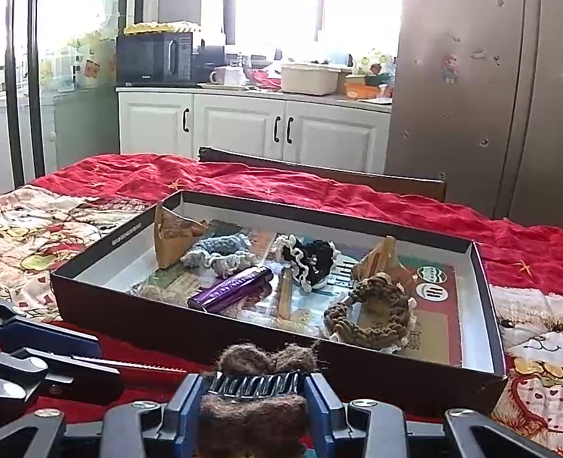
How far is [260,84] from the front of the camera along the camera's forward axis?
200.8 centimetres

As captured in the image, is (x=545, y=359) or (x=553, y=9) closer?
(x=545, y=359)

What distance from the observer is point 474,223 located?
0.566 metres

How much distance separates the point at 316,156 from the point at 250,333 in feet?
5.489

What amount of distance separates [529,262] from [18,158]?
6.401ft

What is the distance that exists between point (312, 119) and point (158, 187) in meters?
1.330

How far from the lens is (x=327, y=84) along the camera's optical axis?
6.279 feet

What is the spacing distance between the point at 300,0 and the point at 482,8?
123.5 centimetres

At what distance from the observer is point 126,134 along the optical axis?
2171 mm

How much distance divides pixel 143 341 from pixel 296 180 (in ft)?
1.344

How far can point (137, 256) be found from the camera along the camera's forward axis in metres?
0.413

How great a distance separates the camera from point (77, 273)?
0.330 metres

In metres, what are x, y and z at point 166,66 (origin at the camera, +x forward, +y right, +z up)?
(1.980, -0.534, 0.789)

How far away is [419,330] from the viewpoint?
1.073ft

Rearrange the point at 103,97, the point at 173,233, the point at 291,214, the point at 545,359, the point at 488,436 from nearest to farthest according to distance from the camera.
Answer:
the point at 488,436, the point at 545,359, the point at 173,233, the point at 291,214, the point at 103,97

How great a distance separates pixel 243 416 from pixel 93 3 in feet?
8.007

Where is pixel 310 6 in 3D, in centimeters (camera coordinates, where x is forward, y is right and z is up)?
(214.2, 16.7, 118.4)

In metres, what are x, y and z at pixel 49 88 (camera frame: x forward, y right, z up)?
(1.827, -1.078, 0.695)

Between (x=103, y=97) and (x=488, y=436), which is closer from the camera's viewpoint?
(x=488, y=436)

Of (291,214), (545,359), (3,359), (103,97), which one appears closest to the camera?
(3,359)

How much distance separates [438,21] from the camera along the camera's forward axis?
1222 mm

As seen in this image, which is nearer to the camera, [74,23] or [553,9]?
[553,9]

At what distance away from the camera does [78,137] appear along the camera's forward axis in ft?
6.855
